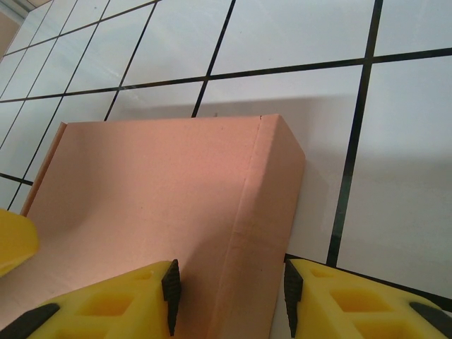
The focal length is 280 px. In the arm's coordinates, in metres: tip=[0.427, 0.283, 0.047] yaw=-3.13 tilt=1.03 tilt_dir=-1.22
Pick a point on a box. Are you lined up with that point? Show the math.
Box: at (128, 195)
Going straight down, the gripper lands at: (232, 275)
Gap right in the image: about -0.047 m
Gap up in the image: about 0.037 m
Image right, in the arm's axes = (cos(yaw), sin(yaw)) = (cos(-3.13), sin(-3.13)) = (-1.000, -0.012)
Image up, in the arm's axes = (-sin(yaw), cos(yaw)) = (0.012, -1.000)
Move = gap right * image right + gap up * image up = -0.047 * (-1.000, -0.012) + 0.037 * (0.012, -1.000) = (0.047, -0.036) m
New position = tip + move = (0.427, 0.283) + (0.047, -0.036) = (0.474, 0.247) m
Distance to move = sqrt(0.047^2 + (-0.036)^2) = 0.059 m
Lined up (within 0.02 m)? 0.059 >= 0.02, so no
